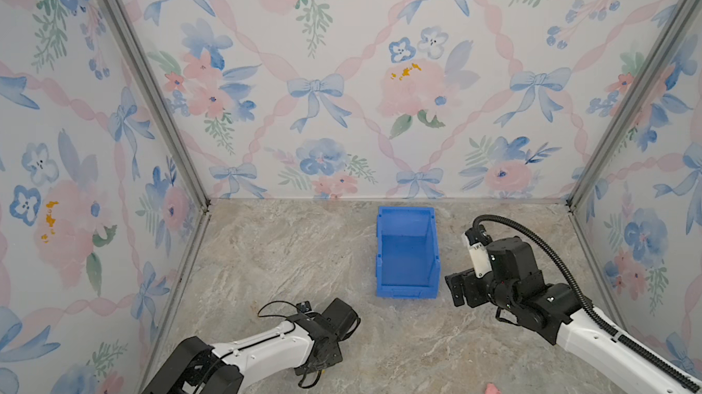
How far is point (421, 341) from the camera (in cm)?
93.5
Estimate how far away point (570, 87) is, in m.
0.968
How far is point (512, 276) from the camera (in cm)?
61.2
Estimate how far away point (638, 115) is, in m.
0.979
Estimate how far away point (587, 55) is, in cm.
90.9
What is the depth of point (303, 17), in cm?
85.4
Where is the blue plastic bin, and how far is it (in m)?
(400, 230), 1.109 m
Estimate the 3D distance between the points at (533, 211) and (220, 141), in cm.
95.1
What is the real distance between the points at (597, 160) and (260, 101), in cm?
94.6
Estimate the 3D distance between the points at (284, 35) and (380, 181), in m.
0.489
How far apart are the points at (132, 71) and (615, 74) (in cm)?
114.2
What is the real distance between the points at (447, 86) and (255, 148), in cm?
55.6
